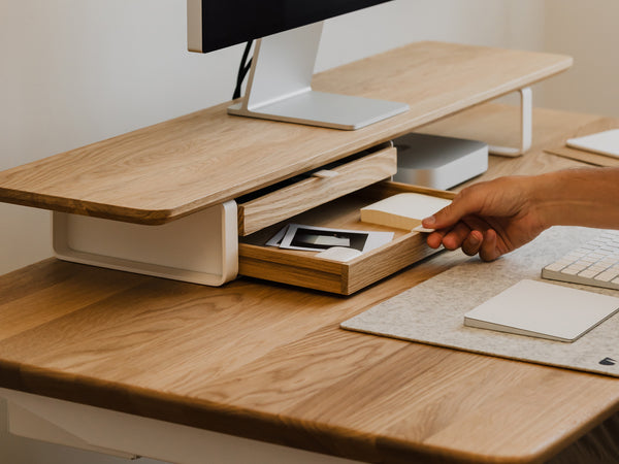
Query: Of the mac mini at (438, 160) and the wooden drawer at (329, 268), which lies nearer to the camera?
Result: the wooden drawer
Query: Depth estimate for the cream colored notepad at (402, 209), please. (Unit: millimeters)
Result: 2302 mm
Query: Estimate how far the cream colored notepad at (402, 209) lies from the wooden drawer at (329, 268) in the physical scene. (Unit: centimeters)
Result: 23.4 cm
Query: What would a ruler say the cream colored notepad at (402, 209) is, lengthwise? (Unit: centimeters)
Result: 12.6 cm
